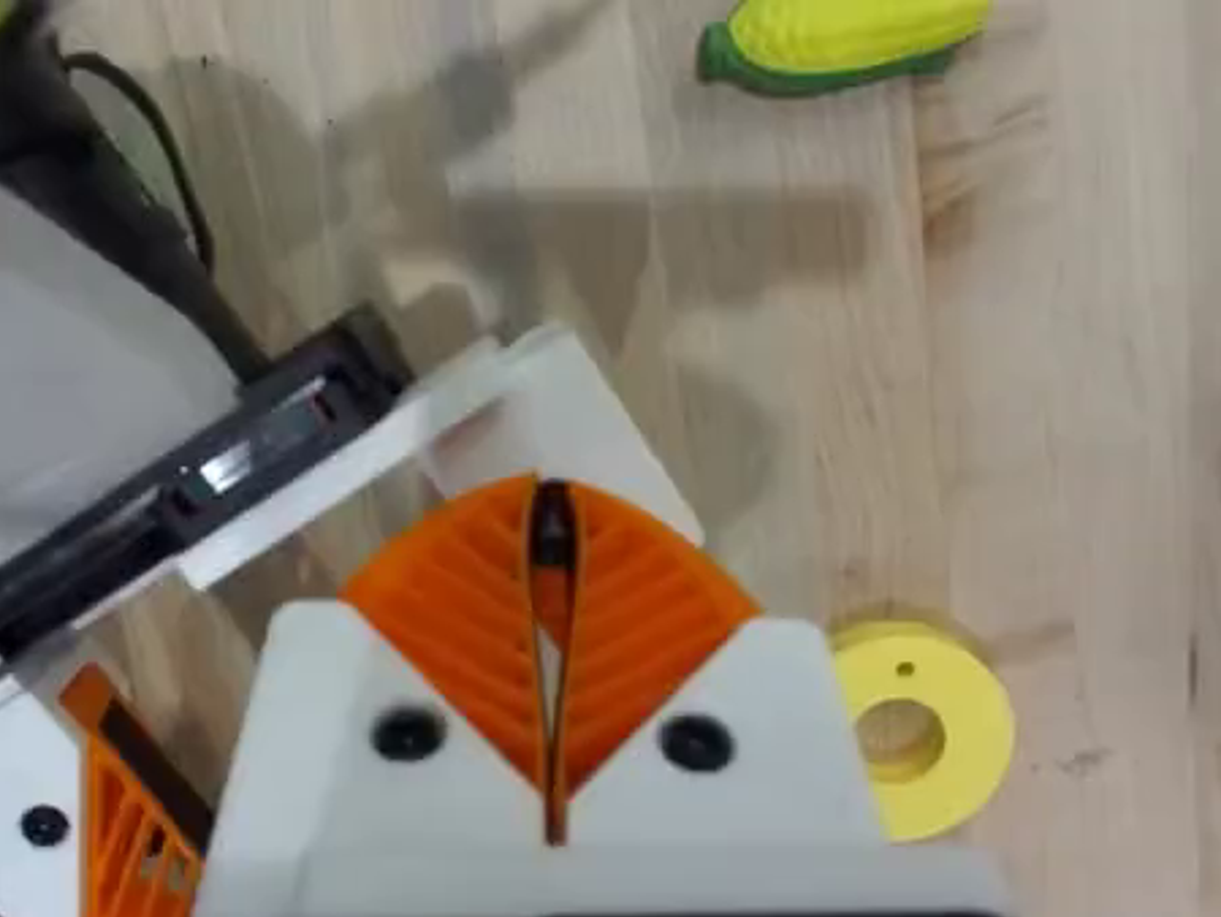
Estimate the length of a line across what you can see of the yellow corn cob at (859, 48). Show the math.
Physical size ~ 8.2 cm
Endpoints: (698, 48), (956, 48)
Size in the image = 956 - 698 = 258 px
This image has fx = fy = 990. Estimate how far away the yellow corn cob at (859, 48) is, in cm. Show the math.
Distance = focal length * physical size / size in the image = 990 * 8.2 / 258 = 31.5 cm
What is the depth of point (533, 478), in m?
0.190
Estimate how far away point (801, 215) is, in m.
0.351
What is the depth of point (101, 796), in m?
0.217
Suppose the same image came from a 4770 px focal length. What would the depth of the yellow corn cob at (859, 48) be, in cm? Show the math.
Distance = focal length * physical size / size in the image = 4770 * 8.2 / 258 = 151.6 cm
